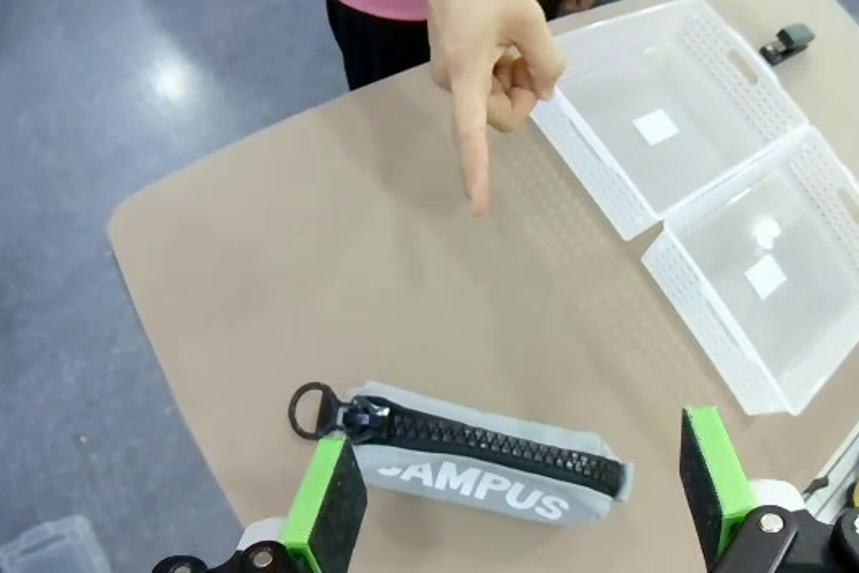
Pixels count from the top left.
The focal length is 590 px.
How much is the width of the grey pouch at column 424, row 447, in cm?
7.7 centimetres
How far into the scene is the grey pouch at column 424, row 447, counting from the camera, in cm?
37.3 centimetres
